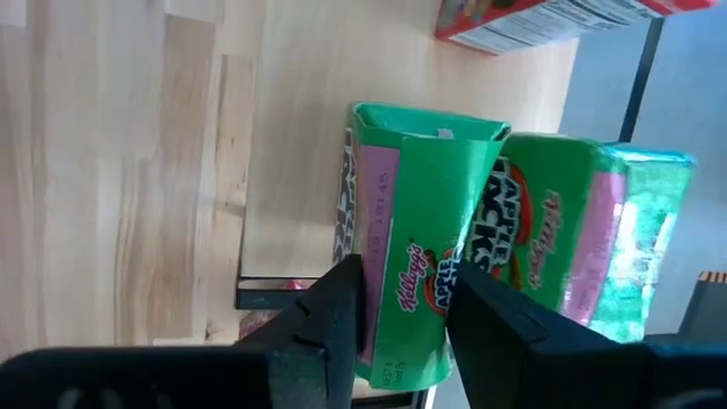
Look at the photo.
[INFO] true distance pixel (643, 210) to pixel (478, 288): 7.3 centimeters.
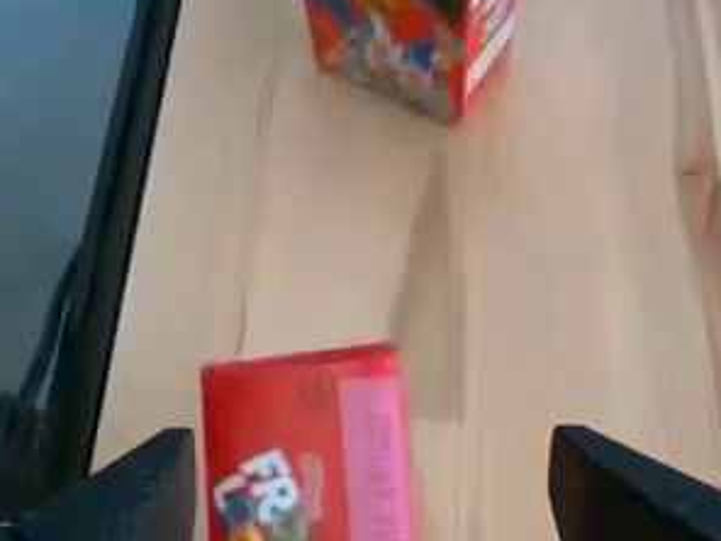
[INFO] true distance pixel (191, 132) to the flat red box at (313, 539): 23.9 centimeters.
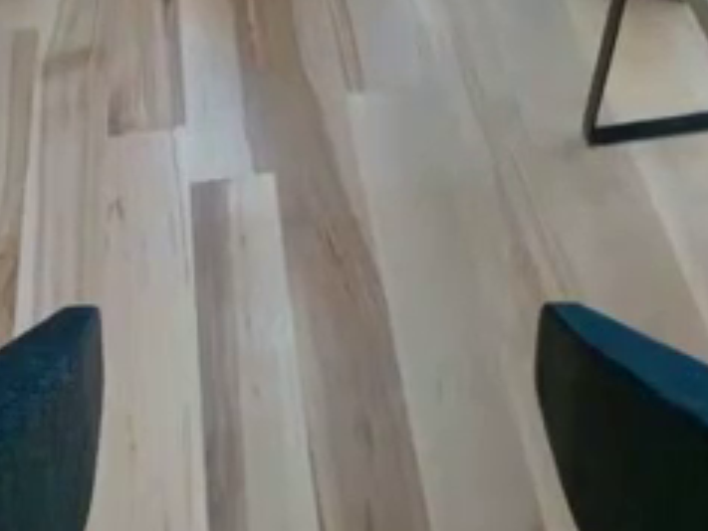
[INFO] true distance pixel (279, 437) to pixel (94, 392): 32.5 centimeters.
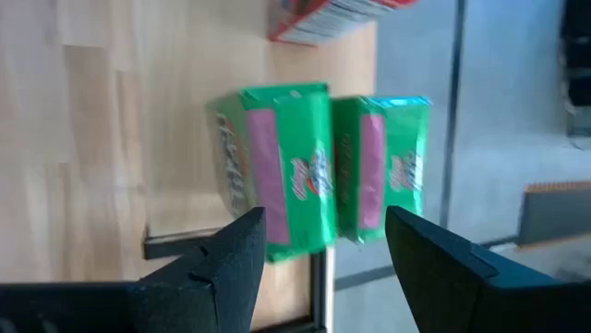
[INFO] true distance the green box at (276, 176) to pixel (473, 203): 205.5 centimeters.
